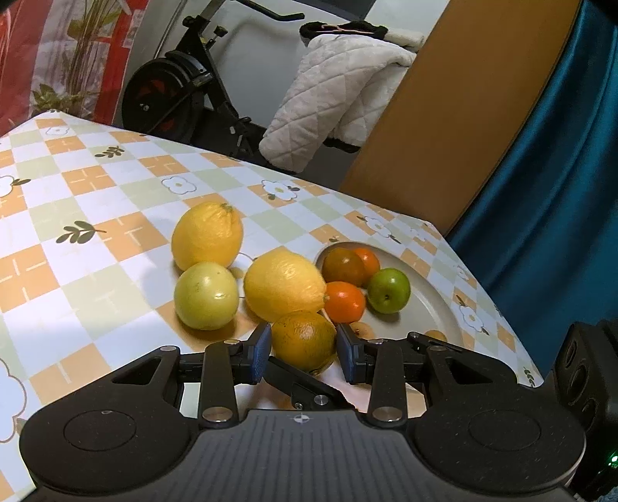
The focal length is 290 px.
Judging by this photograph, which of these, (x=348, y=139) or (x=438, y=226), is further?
(x=348, y=139)

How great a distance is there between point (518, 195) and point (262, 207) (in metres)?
0.624

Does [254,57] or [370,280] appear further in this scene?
[254,57]

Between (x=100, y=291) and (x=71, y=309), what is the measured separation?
0.028 m

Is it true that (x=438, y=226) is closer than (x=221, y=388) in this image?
No

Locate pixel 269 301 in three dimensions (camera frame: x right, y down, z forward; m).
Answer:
(-0.023, 0.028, 0.200)

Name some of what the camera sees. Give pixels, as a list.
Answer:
- teal curtain (559, 173)

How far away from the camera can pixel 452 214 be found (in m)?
0.675

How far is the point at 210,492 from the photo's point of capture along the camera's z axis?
3.7 centimetres

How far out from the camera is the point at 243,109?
121.2 centimetres

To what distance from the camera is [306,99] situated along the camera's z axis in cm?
72.0

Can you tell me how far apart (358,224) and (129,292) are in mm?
353

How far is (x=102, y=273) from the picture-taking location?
0.184m

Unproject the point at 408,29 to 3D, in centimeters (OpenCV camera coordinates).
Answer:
(44.2, -97.4, 85.2)

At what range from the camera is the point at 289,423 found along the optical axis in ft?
0.195

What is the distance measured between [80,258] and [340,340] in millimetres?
206

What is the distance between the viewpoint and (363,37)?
66.7 cm

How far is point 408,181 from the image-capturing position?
66.3 cm
